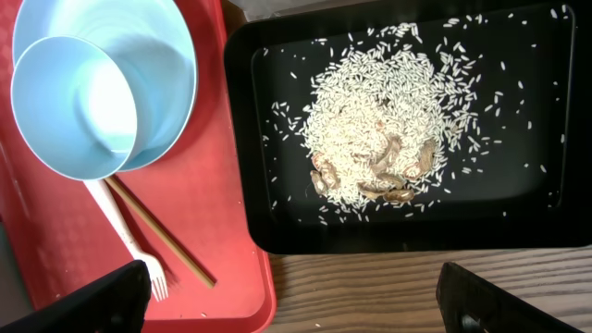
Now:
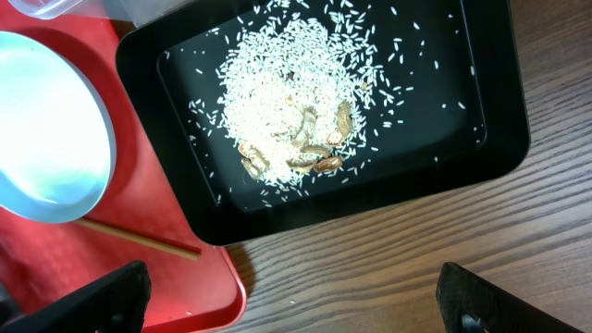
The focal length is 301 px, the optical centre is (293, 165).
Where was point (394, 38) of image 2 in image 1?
[496, 91]
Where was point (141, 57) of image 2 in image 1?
[244, 48]
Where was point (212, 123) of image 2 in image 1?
[291, 128]
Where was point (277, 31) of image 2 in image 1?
[384, 57]
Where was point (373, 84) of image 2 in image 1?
[463, 129]
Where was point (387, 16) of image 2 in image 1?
[495, 69]
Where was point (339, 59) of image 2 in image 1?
[437, 98]
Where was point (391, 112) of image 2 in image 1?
[474, 159]
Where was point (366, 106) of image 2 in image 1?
[451, 149]
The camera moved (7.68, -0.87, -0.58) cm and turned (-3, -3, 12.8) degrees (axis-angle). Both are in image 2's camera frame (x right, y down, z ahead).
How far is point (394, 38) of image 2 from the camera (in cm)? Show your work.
In image 1: (496, 91)
Lens distortion: small
Without the rotation = (496, 91) rotated by (3, 3, -12.8) degrees = (499, 23)
Shift in x = 499 − 394 = 105 px
Pixels from centre = 499 − 293 = 206 px
Depth = (focal length × move right − pixels from centre × move ahead) / shift = (301 × 7.68 − 206 × (-0.58)) / 105 = (2311.68 − (-119.48)) / 105 = 2431.16 / 105 = 23.2 cm
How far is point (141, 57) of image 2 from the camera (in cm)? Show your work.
In image 1: (244, 48)
Lens distortion: small
Without the rotation = (244, 48) rotated by (3, 3, -12.8) degrees = (232, 43)
Shift in x = 232 − 141 = 91 px
Pixels from centre = 232 − 293 = -61 px
Depth = (focal length × move right − pixels from centre × move ahead) / shift = (301 × 7.68 − (-61) × (-0.58)) / 91 = (2311.68 − 35.38) / 91 = 2276.3 / 91 = 25.0 cm
